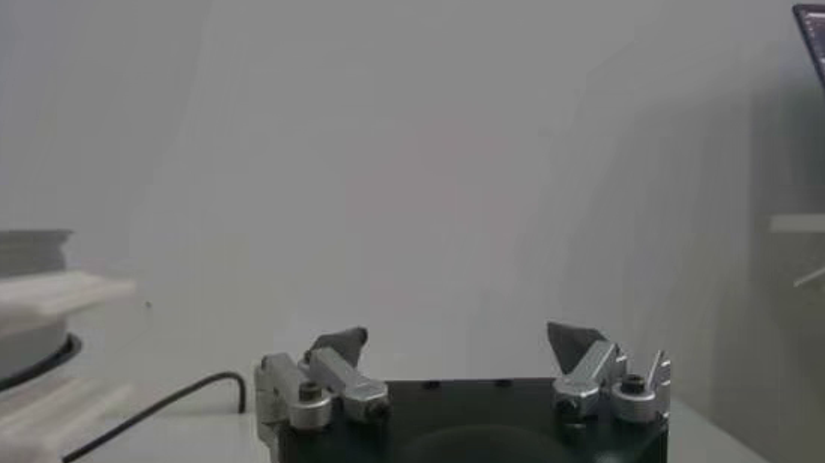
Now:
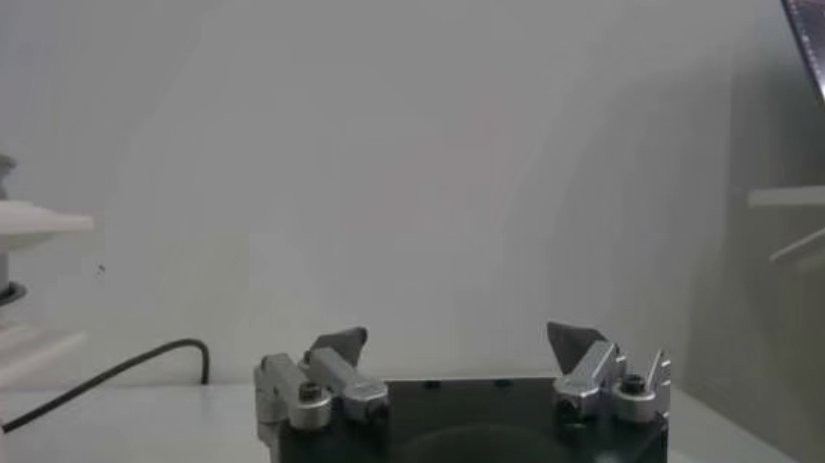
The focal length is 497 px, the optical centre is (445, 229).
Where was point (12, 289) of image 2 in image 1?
[70, 342]
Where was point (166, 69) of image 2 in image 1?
[202, 121]
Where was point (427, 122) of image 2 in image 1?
[445, 159]
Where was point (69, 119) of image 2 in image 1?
[118, 171]
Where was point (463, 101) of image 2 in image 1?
[480, 137]
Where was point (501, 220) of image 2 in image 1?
[520, 251]
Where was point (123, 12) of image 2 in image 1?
[164, 71]
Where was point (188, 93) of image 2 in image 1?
[222, 142]
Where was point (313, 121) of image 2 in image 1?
[337, 162]
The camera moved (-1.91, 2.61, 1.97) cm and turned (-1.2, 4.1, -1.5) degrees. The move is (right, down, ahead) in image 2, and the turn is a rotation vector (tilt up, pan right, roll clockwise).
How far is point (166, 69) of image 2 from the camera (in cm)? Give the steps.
Same point in image 1: (202, 121)
Lens distortion: small
Corrected for the turn = (202, 121) rotated by (1.2, -4.1, 1.5) degrees = (158, 99)
Parallax in y = 99 − 69 = 30 px
Pixels from centre = 99 − 229 = -130 px
Depth = (focal length × move down − pixels from centre × move ahead) ÷ parallax = (497 × 2.61 − (-130) × 1.97) ÷ 30 = (1297.17 − (-256.1)) ÷ 30 = 1553.27 ÷ 30 = 51.8 cm
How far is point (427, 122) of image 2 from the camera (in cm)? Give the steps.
Same point in image 1: (445, 159)
Lens distortion: small
Corrected for the turn = (445, 159) rotated by (1.2, -4.1, 1.5) degrees = (411, 148)
Parallax in y = 148 − 122 = 26 px
Pixels from centre = 148 − 229 = -81 px
Depth = (focal length × move down − pixels from centre × move ahead) ÷ parallax = (497 × 2.61 − (-81) × 1.97) ÷ 26 = (1297.17 − (-159.57)) ÷ 26 = 1456.74 ÷ 26 = 56.0 cm
